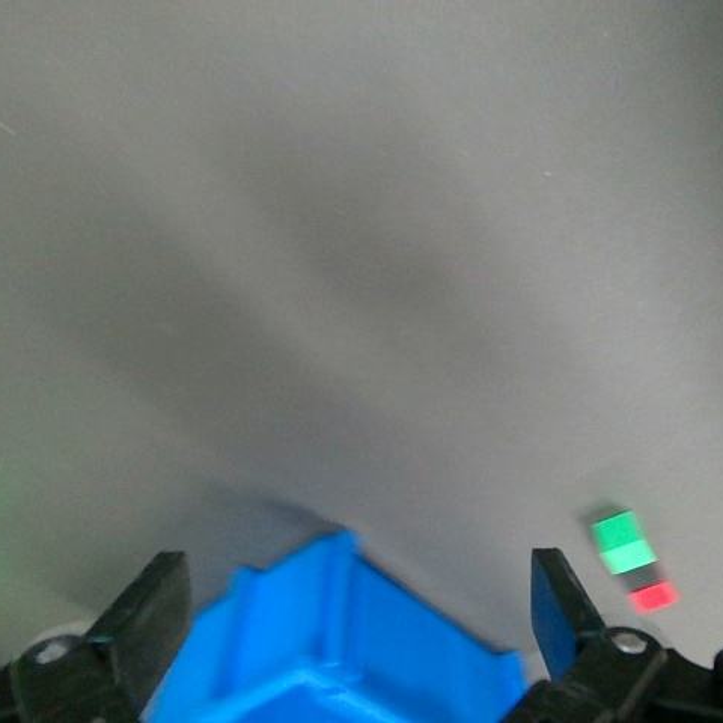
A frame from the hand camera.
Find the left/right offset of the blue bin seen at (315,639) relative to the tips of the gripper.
Left: 0.055 m
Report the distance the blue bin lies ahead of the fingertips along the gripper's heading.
0.274 m
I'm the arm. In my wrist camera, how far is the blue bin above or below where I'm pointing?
Down: 0.174 m
